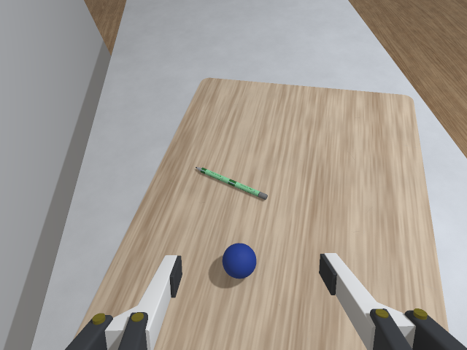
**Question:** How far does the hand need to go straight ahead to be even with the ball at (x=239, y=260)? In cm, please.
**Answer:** 12.8 centimeters

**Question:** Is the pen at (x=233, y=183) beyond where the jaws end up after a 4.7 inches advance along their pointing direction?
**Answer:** yes

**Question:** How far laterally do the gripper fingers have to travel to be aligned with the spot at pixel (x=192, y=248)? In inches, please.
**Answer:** left 2.4 inches

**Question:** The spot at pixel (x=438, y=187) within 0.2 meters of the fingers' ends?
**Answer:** no

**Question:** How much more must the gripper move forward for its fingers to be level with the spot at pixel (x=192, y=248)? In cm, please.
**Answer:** 18.0 centimeters

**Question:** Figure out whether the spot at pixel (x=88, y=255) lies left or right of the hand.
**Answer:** left

